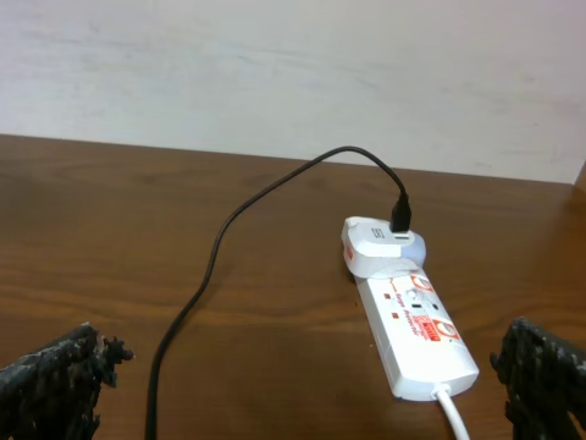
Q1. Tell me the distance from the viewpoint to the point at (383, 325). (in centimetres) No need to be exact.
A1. 31

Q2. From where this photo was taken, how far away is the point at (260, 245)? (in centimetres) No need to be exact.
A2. 42

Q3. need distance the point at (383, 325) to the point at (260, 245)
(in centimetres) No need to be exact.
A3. 16

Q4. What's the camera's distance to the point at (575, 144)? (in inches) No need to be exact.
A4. 26

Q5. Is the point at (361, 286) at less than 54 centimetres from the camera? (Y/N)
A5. Y

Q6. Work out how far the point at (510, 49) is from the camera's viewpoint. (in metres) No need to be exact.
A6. 0.56

